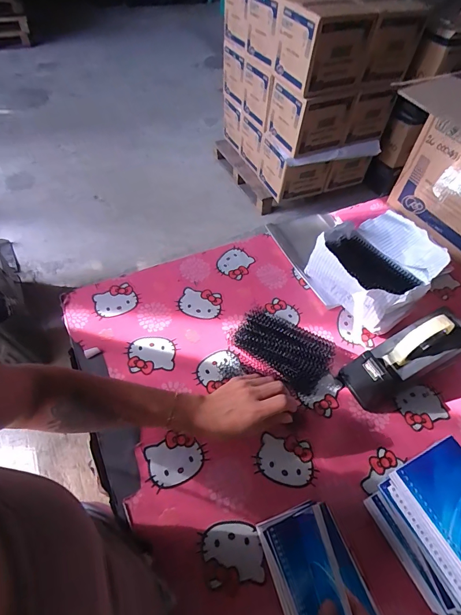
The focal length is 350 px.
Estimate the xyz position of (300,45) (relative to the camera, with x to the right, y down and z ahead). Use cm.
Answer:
(33.4, -125.3, 169.7)

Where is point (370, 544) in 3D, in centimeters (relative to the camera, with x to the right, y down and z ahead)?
(18.8, 31.7, 47.5)

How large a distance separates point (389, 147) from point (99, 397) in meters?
2.52

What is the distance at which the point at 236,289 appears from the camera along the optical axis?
72.8 centimetres

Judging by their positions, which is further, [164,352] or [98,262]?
[98,262]

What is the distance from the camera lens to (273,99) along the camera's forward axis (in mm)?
2020

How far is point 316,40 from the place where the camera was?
1.62 metres

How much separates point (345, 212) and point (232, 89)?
2089 millimetres

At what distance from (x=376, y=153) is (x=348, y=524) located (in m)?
2.31

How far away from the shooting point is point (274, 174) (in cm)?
214.5

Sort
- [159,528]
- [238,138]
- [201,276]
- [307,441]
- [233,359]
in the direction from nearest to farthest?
[159,528] → [307,441] → [233,359] → [201,276] → [238,138]

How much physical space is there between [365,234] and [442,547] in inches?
20.58

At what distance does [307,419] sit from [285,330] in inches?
5.93

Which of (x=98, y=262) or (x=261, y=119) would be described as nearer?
(x=98, y=262)

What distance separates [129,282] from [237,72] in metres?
2.37

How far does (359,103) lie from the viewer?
195.2 cm

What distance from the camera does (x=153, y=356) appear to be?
61.7cm

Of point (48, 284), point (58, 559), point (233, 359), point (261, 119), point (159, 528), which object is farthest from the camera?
point (261, 119)

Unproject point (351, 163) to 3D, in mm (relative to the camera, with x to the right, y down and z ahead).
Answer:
(780, -925, 2282)

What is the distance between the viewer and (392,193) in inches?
36.15

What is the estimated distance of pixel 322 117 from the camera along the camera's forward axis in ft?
6.32

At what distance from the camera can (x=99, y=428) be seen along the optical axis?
451mm

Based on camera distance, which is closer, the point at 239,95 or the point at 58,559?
the point at 58,559
